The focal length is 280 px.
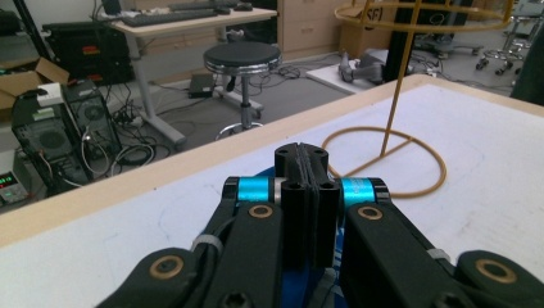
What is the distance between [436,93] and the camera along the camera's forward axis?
566 mm

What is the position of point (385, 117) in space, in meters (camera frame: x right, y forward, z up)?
(0.195, 0.479, 0.063)

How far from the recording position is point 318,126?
0.457 meters

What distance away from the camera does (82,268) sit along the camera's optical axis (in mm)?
246

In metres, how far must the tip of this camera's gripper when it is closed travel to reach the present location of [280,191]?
0.026

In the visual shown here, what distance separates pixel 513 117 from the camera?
1.562 feet

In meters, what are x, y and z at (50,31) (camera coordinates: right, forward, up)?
(-1.639, 2.044, 0.906)

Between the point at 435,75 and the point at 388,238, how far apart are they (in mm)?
2876

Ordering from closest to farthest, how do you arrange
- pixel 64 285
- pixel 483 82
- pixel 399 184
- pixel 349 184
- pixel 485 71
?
pixel 349 184 < pixel 64 285 < pixel 399 184 < pixel 483 82 < pixel 485 71

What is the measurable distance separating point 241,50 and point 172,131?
683 millimetres

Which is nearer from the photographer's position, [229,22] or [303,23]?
[229,22]

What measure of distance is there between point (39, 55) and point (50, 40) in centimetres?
15.4

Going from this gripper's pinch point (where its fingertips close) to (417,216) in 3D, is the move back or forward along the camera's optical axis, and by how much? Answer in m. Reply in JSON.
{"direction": "forward", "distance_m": 0.178}

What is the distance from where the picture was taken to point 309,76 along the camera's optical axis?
2447mm

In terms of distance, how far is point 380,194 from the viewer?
0.285 ft

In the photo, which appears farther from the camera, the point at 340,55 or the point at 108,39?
the point at 340,55

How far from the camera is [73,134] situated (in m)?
1.234

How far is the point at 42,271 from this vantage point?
0.244 m

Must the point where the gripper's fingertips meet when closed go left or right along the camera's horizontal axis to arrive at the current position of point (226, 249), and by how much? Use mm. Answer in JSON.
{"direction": "left", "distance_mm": 19}

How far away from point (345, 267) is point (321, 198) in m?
0.020

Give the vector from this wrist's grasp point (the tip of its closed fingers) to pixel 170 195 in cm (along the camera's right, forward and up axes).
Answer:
(-12.8, 21.0, -4.1)

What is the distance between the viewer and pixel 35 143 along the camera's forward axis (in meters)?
1.123

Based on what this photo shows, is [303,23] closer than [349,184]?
No

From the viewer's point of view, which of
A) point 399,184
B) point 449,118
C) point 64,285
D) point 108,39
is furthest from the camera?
point 108,39

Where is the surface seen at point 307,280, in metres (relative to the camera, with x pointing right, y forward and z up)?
(0.011, 0.088, -0.040)

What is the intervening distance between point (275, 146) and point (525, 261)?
0.293 m

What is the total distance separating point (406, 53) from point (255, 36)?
2666 millimetres
